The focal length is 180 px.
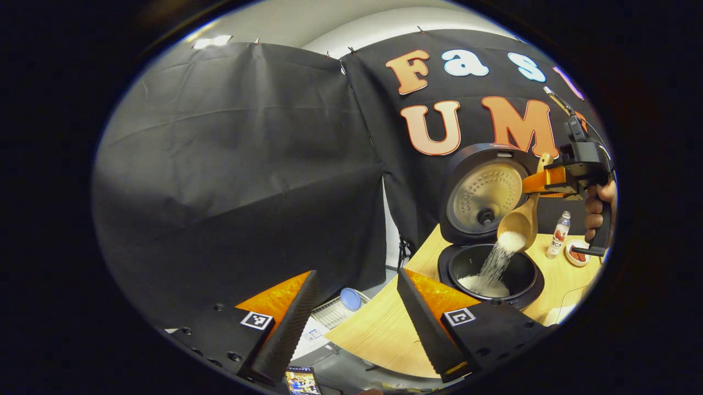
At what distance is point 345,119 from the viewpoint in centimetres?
87.1

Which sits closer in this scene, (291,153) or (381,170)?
(291,153)

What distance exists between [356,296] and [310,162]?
0.99m

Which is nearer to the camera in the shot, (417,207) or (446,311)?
(446,311)

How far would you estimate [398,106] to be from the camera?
2.724 ft

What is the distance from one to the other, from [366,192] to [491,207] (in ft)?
2.26

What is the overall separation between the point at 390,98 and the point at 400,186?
61.3 centimetres

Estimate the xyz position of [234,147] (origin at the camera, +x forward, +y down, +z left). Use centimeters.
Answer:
(46.0, -19.4, 38.8)

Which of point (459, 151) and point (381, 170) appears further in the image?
point (381, 170)

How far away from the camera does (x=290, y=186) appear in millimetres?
597

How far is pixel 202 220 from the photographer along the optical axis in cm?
38.5

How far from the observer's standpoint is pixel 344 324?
32.8 centimetres

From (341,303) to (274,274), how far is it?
0.73 meters

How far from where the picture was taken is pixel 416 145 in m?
0.83

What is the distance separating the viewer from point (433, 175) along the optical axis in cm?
83.5

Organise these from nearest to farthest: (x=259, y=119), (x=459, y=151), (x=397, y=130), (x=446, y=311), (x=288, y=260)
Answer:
1. (x=446, y=311)
2. (x=459, y=151)
3. (x=259, y=119)
4. (x=288, y=260)
5. (x=397, y=130)

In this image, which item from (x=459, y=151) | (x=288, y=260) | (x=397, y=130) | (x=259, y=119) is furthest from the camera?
(x=397, y=130)

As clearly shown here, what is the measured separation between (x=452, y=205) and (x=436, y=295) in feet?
0.88

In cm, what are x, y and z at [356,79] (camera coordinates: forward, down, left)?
(92.9, -92.3, -3.0)

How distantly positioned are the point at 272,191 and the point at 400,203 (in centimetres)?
77.6

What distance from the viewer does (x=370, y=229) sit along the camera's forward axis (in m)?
1.05

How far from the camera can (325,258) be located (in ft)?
2.66

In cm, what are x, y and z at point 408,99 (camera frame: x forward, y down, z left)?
(76.8, -61.2, -30.1)
